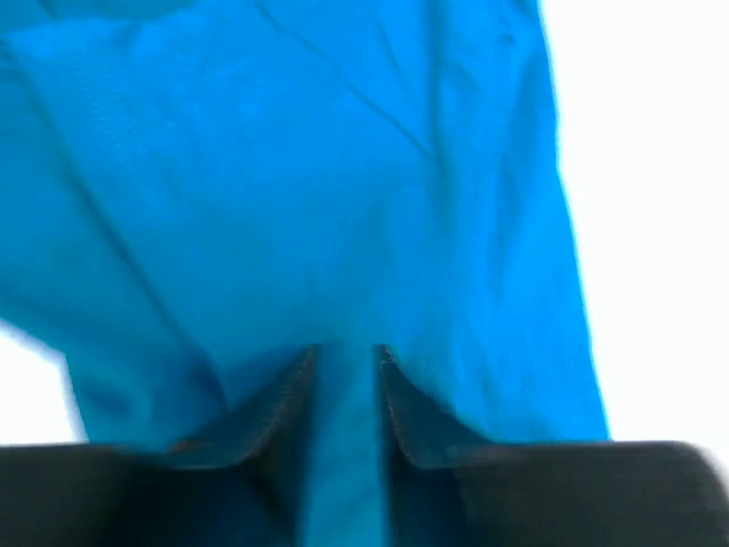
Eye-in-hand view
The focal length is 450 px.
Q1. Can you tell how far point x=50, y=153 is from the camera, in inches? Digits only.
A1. 5.2

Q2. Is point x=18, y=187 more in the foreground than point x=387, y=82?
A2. Yes

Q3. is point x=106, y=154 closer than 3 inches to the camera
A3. No

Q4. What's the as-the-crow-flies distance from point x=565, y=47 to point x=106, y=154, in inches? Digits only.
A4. 8.8

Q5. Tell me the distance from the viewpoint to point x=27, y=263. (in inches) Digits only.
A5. 5.2

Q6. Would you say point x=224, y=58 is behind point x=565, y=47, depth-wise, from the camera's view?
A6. No

